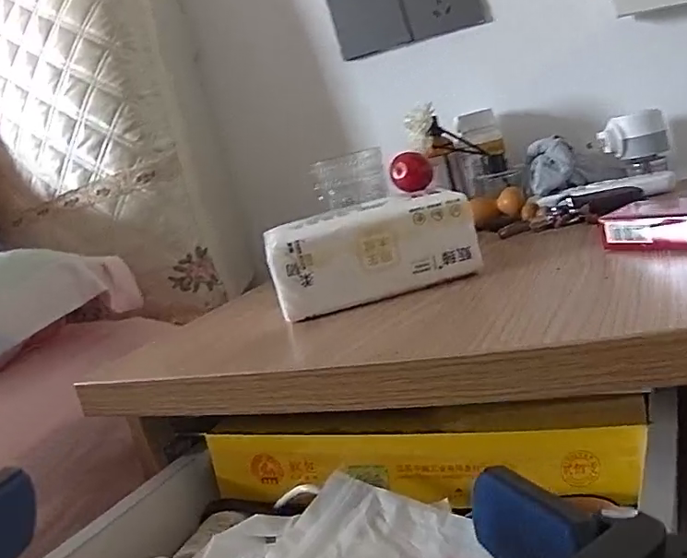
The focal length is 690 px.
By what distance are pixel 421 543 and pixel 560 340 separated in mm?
130

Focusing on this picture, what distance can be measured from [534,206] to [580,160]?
10.7 cm

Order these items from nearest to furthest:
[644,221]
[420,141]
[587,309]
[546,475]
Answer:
[587,309] < [546,475] < [644,221] < [420,141]

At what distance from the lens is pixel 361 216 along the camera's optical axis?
439 mm

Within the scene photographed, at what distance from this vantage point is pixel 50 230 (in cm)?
80.8

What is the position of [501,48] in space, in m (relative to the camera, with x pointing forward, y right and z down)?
(0.699, 0.174, -0.248)

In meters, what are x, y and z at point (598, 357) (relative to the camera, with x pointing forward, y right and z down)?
(0.278, 0.110, 0.032)

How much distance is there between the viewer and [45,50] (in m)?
0.763

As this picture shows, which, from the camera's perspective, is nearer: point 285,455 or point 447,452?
point 447,452

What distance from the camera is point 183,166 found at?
30.32 inches

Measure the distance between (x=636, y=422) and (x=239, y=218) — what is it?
24.17 inches

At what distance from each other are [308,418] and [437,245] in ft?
0.450

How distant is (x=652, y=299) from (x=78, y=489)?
451 millimetres

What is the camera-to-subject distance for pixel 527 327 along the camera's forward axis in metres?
0.318

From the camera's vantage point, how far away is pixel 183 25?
821 mm

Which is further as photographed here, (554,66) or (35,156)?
(35,156)

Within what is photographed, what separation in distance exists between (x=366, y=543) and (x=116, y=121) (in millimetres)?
590

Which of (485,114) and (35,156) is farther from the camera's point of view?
(35,156)

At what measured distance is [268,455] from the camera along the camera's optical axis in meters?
0.419

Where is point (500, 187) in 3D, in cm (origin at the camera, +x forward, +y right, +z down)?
(64.6, 15.2, -8.8)

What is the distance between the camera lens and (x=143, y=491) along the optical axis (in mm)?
414

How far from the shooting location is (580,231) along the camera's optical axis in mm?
510

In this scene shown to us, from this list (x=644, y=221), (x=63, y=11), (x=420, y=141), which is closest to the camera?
(x=644, y=221)
